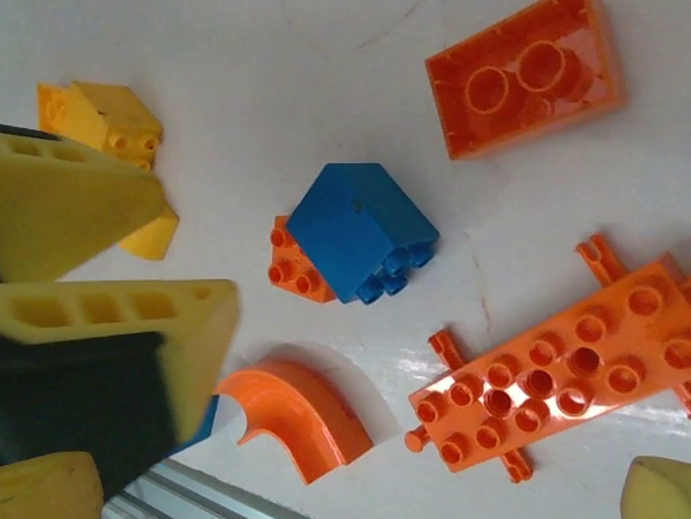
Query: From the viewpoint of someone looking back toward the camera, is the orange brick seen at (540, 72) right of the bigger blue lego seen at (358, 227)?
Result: No.
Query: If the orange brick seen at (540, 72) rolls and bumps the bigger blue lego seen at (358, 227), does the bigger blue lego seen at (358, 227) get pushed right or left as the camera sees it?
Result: Left.
